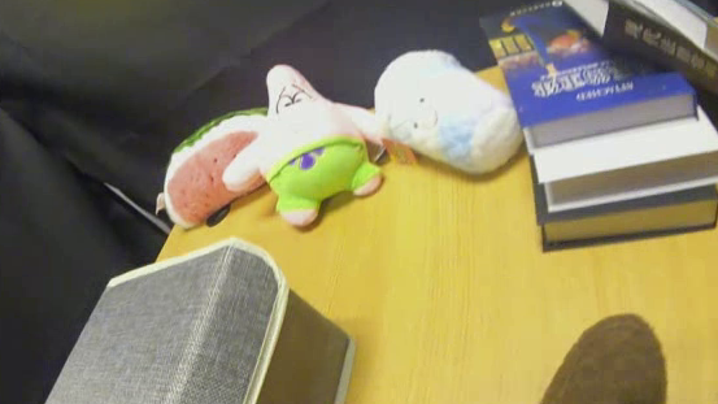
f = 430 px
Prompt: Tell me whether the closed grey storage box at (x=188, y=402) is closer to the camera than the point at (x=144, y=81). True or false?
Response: True

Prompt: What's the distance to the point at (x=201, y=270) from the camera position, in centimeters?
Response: 27.8 centimeters

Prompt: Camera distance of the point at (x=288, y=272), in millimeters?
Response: 507 millimeters

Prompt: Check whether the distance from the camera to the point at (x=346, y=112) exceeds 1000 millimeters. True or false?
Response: False

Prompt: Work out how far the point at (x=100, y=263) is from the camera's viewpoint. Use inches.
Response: 37.8 inches

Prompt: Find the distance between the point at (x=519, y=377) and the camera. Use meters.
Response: 0.281 meters

